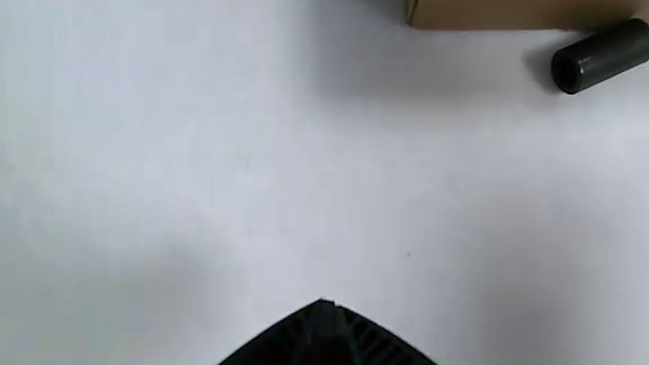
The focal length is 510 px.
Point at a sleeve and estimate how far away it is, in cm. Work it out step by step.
Position in the image: (601, 56)
Opposite edges: (592, 33), (612, 77)
Span in the image = √((612 − 592)² + (77 − 33)²) = 48 px
True span ≈ 1.8 cm
Depth = focal length × true span ÷ span in the image = 510 × 1.8 ÷ 48 = 19.1 cm
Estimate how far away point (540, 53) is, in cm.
20.6
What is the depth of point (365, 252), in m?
0.19
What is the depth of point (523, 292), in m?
0.19
